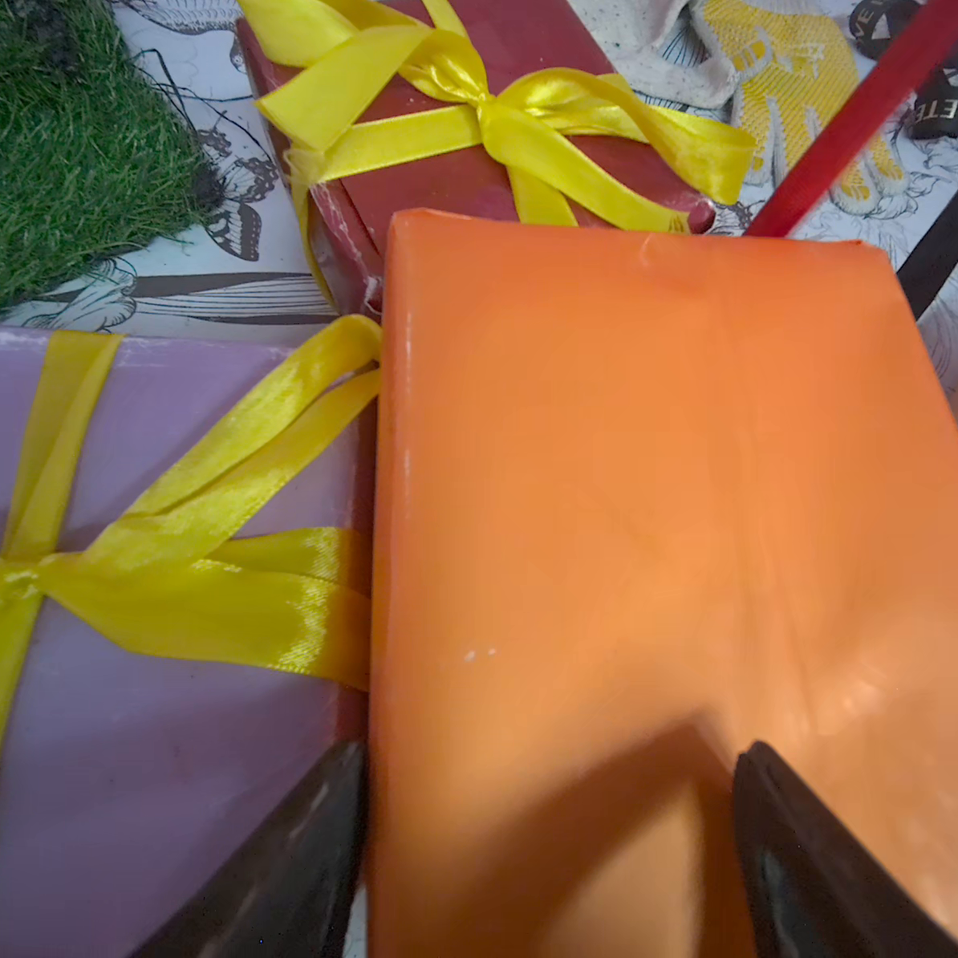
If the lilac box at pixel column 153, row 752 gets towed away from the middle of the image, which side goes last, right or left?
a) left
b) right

b) right

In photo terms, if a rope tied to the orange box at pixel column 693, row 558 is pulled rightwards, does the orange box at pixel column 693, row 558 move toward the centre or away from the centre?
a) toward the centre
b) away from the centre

b) away from the centre

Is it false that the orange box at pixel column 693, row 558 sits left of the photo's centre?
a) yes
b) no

a) yes

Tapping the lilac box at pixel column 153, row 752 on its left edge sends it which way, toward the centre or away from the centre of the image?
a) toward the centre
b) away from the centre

a) toward the centre

